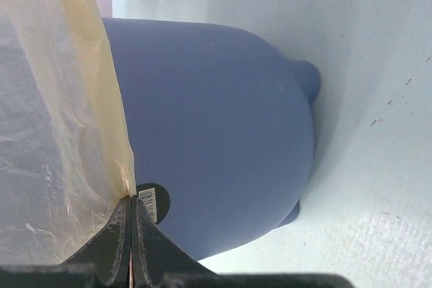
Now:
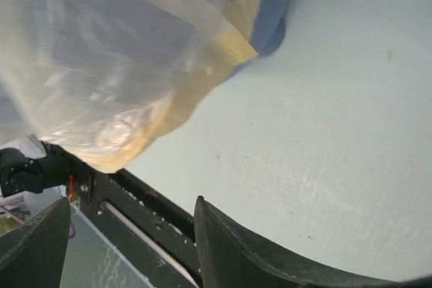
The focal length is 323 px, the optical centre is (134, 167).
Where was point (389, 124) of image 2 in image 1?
out of view
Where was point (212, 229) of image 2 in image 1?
on the gripper
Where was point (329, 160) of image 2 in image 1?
out of view
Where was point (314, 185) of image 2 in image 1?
out of view
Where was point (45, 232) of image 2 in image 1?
on the gripper
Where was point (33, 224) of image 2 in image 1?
on the gripper
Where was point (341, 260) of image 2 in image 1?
out of view
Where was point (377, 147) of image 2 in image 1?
out of view
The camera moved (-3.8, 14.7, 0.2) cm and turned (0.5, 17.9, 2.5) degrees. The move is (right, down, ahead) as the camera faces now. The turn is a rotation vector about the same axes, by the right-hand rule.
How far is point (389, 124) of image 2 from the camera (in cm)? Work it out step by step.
Match in image 1: out of view, so can't triangulate
Depth ~ 22.1 cm
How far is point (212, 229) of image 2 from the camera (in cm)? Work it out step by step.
Match in image 1: it moves with the camera, so can't triangulate
Depth ~ 11.2 cm
